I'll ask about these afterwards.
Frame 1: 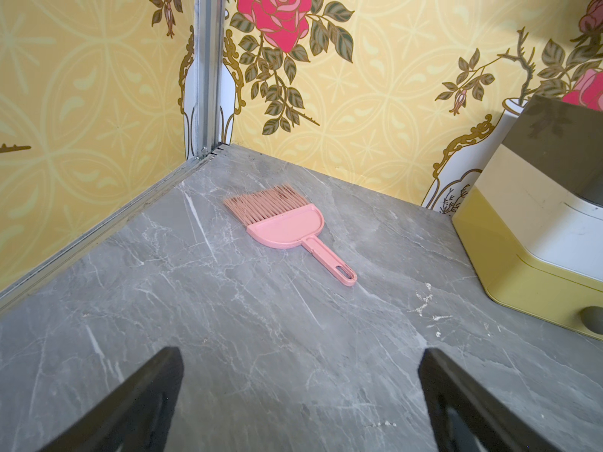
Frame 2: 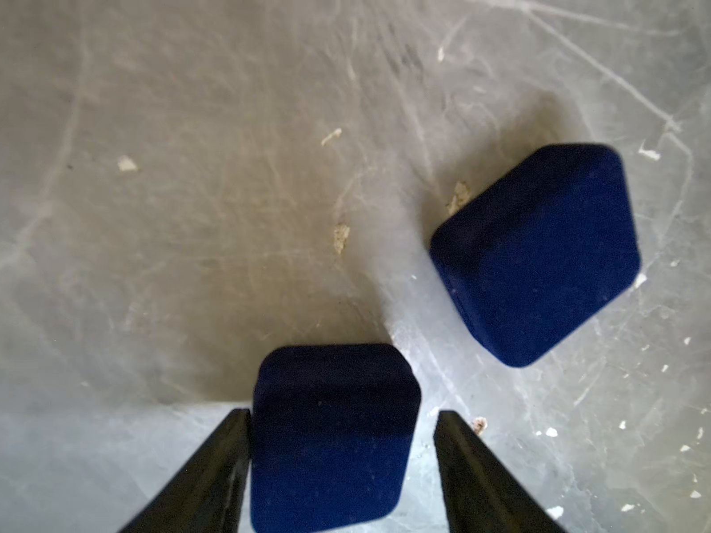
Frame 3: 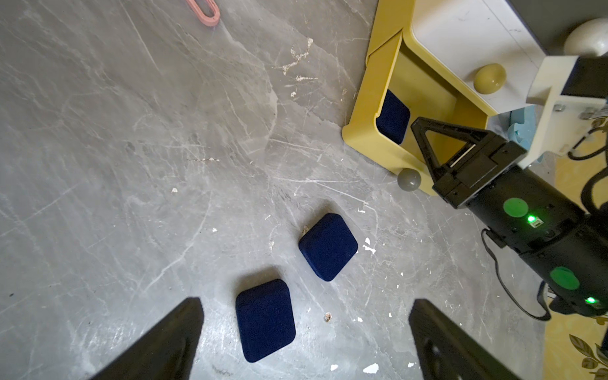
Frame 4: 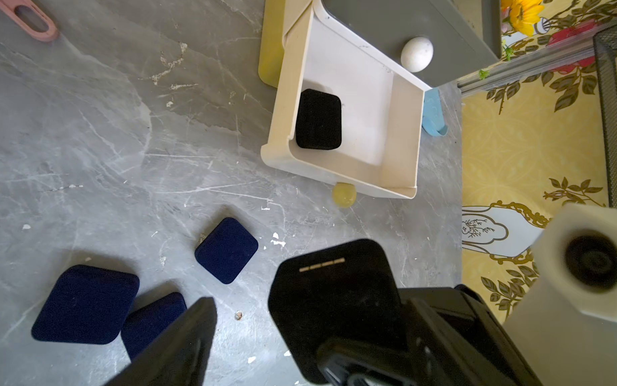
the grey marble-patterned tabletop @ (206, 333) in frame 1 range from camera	8.7 inches
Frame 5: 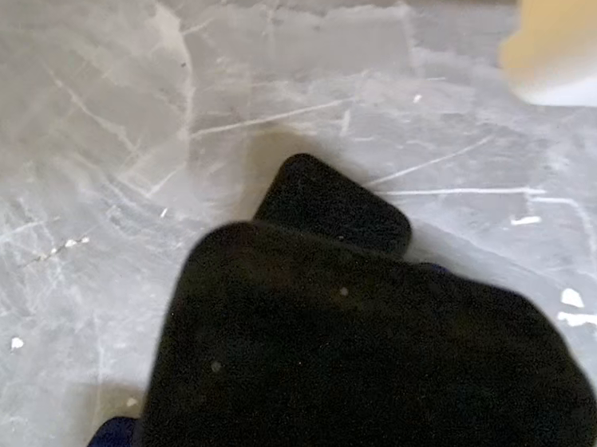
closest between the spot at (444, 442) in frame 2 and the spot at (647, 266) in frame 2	the spot at (444, 442) in frame 2
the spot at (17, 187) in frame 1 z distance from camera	8.8 inches
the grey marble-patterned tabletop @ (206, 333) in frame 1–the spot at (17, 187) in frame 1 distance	8.4 inches
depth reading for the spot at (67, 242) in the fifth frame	8.6 inches
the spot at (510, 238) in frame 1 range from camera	13.3 inches
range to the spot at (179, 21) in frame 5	8.8 inches
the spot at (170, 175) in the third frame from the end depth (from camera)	8.0 inches
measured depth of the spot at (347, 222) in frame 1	16.1 inches
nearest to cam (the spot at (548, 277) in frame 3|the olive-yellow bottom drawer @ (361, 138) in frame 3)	the spot at (548, 277) in frame 3
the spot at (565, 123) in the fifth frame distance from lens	9.4 inches
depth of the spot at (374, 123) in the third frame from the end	9.3 inches
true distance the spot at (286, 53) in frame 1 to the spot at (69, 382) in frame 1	19.3 inches
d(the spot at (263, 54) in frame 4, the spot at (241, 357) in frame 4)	14.7 inches
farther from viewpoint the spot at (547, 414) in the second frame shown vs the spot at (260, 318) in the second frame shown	the spot at (547, 414) in the second frame shown
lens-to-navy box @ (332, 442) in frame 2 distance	3.5 inches
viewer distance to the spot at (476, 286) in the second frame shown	3.7 inches
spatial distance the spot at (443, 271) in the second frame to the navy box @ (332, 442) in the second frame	2.4 inches
